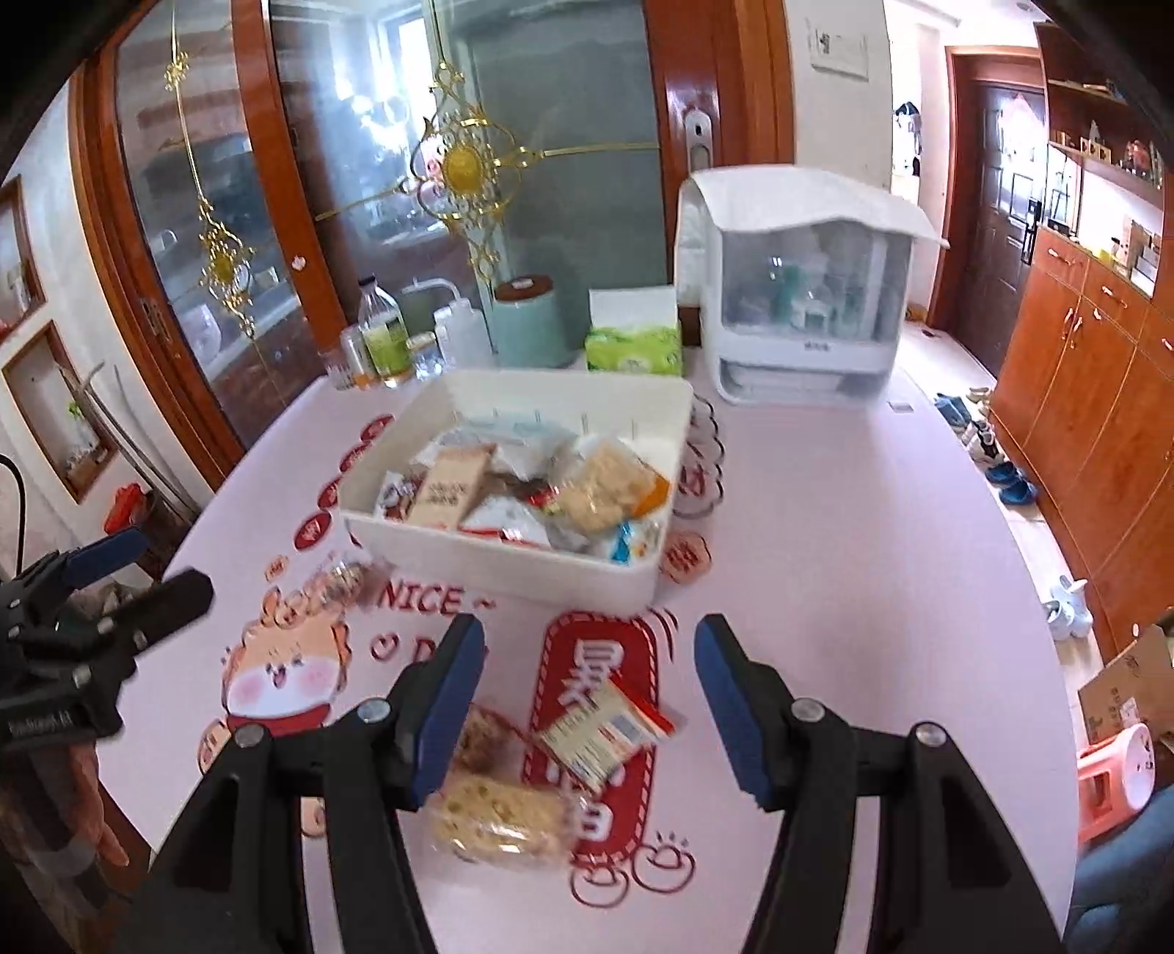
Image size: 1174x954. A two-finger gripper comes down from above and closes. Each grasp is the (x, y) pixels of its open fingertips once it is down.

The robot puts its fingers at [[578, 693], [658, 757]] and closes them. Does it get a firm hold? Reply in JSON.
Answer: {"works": true}

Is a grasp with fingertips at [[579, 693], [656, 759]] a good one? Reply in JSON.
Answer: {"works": true}

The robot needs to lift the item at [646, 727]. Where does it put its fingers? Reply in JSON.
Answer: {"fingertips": [[562, 696], [647, 776]]}

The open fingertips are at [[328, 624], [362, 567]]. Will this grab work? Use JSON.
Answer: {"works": false, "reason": "blocked"}

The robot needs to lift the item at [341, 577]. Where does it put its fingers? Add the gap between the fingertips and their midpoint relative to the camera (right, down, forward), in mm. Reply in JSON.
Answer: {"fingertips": [[323, 598], [370, 607]], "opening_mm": 65, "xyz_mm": [-241, 97, 391]}

